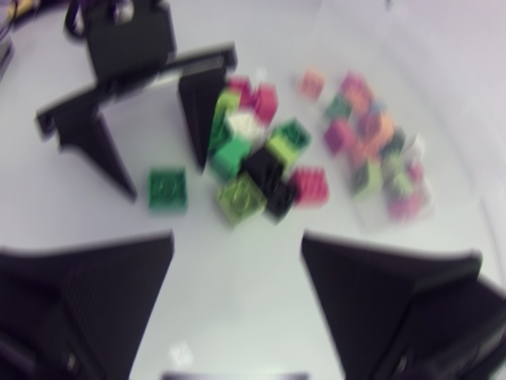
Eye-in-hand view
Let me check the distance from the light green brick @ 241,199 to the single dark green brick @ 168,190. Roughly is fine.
6 cm
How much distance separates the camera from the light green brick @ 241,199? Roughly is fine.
21 cm
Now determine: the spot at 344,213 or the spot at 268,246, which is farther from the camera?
the spot at 344,213
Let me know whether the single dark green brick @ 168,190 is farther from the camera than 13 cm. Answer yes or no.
yes
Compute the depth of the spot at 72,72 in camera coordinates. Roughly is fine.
23 cm
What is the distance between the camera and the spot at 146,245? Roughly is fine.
8 cm
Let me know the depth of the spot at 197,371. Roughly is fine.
15 cm
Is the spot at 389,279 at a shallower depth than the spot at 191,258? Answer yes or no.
yes
